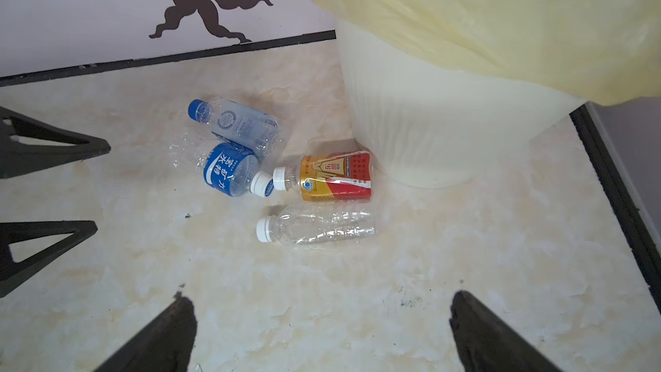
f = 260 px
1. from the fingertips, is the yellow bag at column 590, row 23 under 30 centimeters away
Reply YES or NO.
YES
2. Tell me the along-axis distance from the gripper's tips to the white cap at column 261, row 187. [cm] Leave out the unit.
23.5
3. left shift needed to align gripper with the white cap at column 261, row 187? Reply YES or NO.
YES
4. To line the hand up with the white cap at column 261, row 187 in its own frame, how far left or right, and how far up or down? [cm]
7.8 to the left, then 10.4 down
